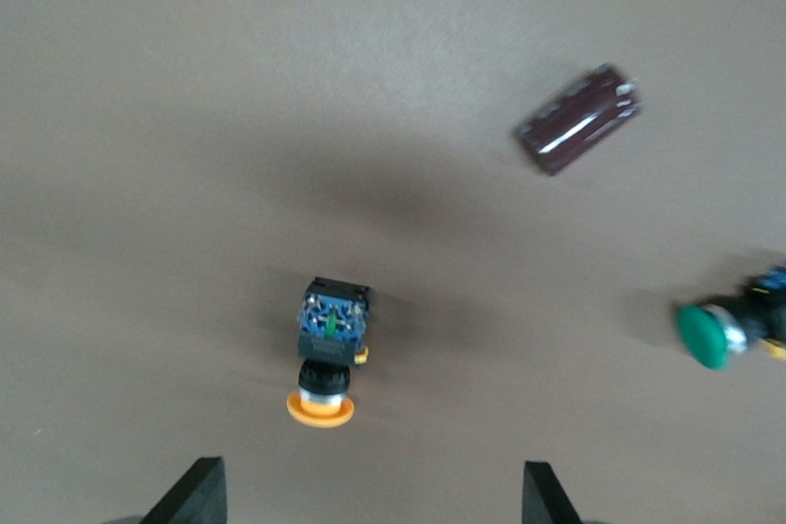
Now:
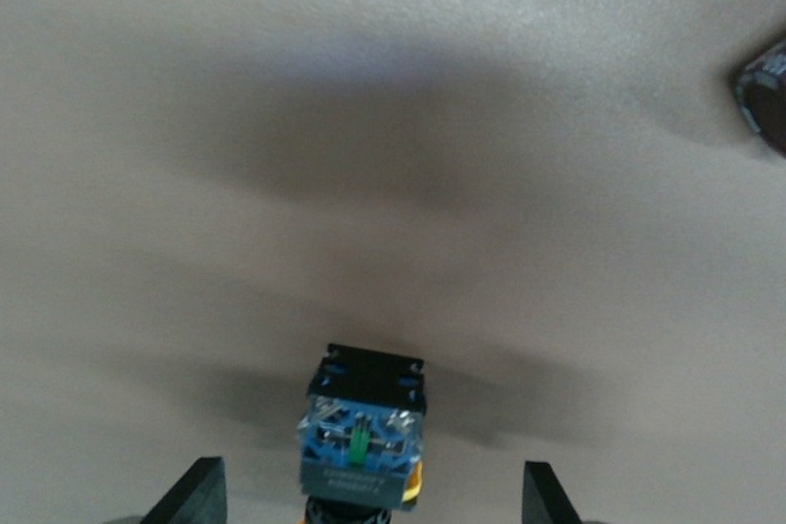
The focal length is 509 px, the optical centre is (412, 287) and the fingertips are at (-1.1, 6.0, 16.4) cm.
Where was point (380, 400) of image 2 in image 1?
[342, 295]
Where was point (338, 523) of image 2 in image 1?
[318, 375]
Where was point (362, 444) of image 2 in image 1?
[332, 324]
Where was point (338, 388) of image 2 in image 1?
[319, 290]
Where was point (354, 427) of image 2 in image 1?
[328, 313]
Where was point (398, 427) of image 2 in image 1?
[353, 314]
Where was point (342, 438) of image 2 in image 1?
[322, 320]
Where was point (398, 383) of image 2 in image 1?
[353, 291]
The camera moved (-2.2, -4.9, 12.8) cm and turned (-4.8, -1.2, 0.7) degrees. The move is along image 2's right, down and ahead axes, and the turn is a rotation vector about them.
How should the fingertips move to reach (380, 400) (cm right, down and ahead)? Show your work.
In image 1: (342, 295)
Lens distortion: small
With the camera's turn undone = (342, 295) rotated by (4.8, 1.2, -0.7) degrees = (353, 253)
Disparity in y = 253 - 400 = -147 px
Pixels from centre = 253 - 287 = -34 px
Depth = (focal length × move down - pixels from centre × move ahead) / disparity = (509 × (-4.9) - (-34) × 12.8) / (-147) = (-2494.1 - (-435.2)) / (-147) = -2058.9 / (-147) = 14.0 cm
Right of the camera = (x - centre x) × depth / focal length = (380 - 412) × 14.0 / 509 = -0.9 cm
Down from the camera = (y - centre y) × depth / focal length = (400 - 287) × 14.0 / 509 = 3.1 cm
From the fingertips = (right, down, depth) - fingertips = (-0.9, 3.1, 14.0) - (-1.1, 6.0, 16.4) = (0.2, -2.9, -2.4) cm
Between the fingers? no
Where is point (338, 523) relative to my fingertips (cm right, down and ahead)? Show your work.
In image 1: (318, 375)
Lens distortion: small
With the camera's turn undone = (318, 375) rotated by (4.8, 1.2, -0.7) degrees = (331, 332)
Disparity in y = 332 - 523 = -191 px
Pixels from centre = 332 - 287 = 45 px
Depth = (focal length × move down - pixels from centre × move ahead) / disparity = (509 × (-4.9) - 45 × 12.8) / (-191) = (-2494.1 - 576) / (-191) = -3070.1 / (-191) = 16.1 cm
Right of the camera = (x - centre x) × depth / focal length = (338 - 412) × 16.1 / 509 = -2.3 cm
Down from the camera = (y - centre y) × depth / focal length = (523 - 287) × 16.1 / 509 = 7.5 cm
From the fingertips = (right, down, depth) - fingertips = (-2.3, 7.5, 16.1) - (-1.1, 6.0, 16.4) = (-1.2, 1.5, -0.3) cm
Between the fingers? maybe
